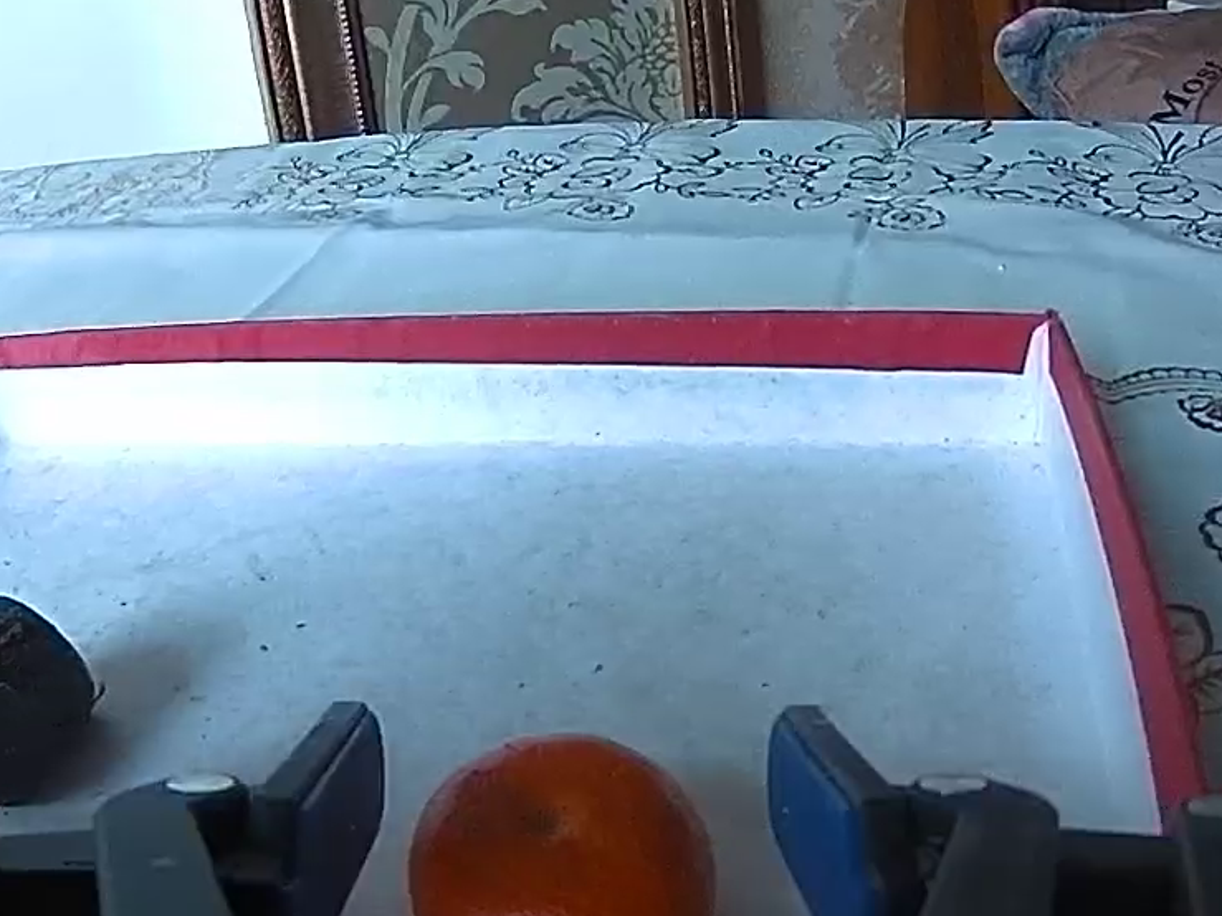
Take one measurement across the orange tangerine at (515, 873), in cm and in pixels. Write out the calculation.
Actual size ≈ 4.3 cm
Edge pixels: (405, 873), (715, 873)
Size in the image = 715 − 405 = 310 px
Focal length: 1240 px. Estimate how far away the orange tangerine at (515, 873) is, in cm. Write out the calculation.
Depth = focal length × actual size / size in the image = 1240 × 4.3 / 310 = 17.2 cm
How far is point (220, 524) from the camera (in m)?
0.303
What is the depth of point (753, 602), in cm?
25.0
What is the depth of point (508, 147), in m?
0.585
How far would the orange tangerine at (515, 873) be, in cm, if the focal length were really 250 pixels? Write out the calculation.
Depth = focal length × actual size / size in the image = 250 × 4.3 / 310 = 3.5 cm
